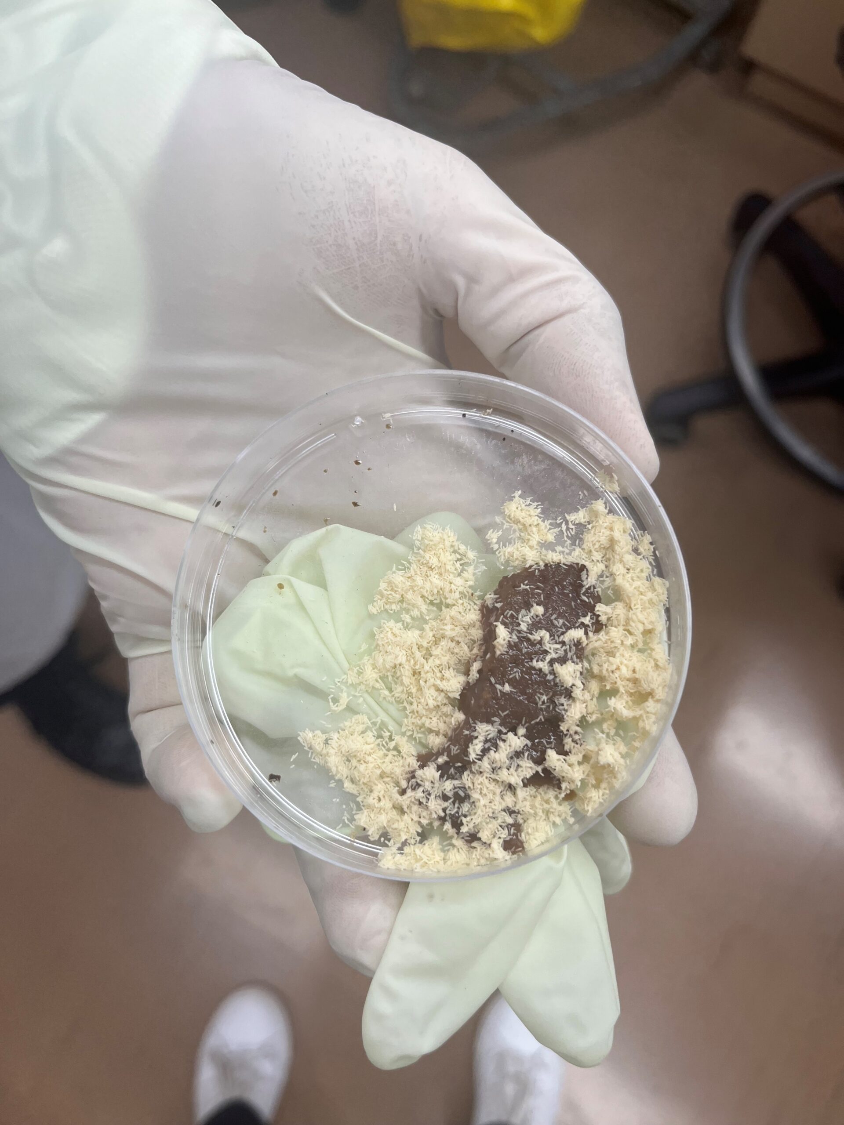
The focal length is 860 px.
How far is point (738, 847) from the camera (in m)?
0.203
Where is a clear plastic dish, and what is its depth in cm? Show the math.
Position in the image: (385, 493)
Edge pixels: (196, 727), (556, 403)
Span in the image = √((556 − 196)² + (727 − 403)²) = 484 px
Real span ≈ 8.6 cm
Distance = focal length × real span ÷ span in the image = 860 × 8.6 ÷ 484 = 15.3 cm
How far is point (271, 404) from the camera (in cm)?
16.6
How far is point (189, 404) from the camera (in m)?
0.160
